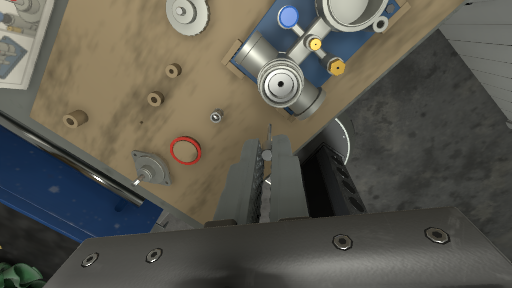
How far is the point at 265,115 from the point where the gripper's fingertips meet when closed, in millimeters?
168

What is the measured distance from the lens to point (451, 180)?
1.39m

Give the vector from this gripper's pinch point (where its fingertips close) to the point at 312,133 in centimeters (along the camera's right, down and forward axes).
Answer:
(7.2, -1.9, 16.9)

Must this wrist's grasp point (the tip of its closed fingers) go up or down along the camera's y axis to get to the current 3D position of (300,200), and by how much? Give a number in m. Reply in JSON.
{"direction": "down", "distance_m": 0.018}

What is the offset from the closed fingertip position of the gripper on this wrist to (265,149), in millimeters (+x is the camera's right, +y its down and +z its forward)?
(-2, 0, -9)

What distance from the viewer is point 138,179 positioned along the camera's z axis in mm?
335

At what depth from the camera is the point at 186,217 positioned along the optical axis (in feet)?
1.44

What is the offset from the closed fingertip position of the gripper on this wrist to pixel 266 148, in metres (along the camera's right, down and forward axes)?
(-0.002, -0.001, -0.008)

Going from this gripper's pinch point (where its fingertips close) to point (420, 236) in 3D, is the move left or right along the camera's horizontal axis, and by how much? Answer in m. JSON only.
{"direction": "right", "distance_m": 0.030}

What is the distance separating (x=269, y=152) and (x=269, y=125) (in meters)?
0.05

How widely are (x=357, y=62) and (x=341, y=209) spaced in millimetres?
556

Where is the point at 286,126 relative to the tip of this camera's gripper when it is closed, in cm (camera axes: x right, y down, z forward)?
(3.5, -2.9, 16.8)

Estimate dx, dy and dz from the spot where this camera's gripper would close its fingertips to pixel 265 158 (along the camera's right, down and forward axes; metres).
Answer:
(-0.002, 0.006, -0.006)

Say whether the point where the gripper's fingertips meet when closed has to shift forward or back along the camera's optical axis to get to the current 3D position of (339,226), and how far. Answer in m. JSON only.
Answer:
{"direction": "back", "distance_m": 0.094}

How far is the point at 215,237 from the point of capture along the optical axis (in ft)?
0.21

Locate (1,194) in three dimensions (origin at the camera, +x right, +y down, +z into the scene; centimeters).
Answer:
(-40.5, 8.0, 35.9)

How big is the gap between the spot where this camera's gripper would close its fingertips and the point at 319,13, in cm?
15.3

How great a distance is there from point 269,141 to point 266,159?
1.4 cm

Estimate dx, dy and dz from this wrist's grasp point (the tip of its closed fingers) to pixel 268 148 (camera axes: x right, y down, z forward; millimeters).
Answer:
(0, -1, -8)

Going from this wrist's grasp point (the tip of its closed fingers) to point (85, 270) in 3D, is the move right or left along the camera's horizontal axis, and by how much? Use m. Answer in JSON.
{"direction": "left", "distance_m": 0.056}
